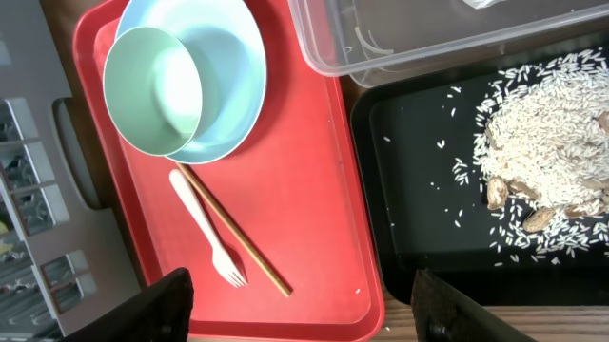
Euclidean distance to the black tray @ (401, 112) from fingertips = 8 inches
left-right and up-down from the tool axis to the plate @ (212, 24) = 3 inches left; 3 inches up
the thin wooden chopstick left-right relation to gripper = Left
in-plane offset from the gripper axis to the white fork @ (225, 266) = 4 inches left; 7 inches down
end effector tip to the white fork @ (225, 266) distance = 11 inches
